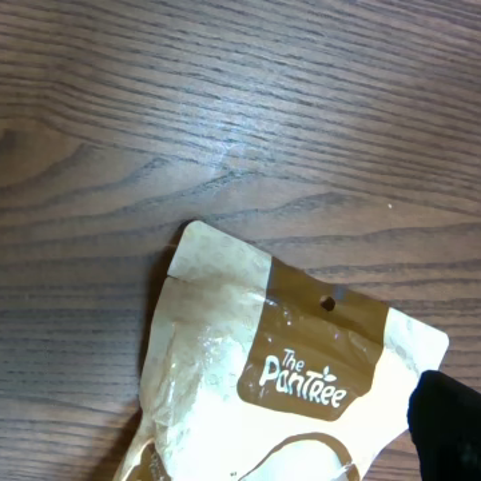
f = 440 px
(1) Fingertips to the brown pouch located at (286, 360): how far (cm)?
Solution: 10.7 centimetres
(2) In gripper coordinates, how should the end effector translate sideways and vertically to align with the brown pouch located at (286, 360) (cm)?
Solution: right by 4.8 centimetres, down by 5.8 centimetres
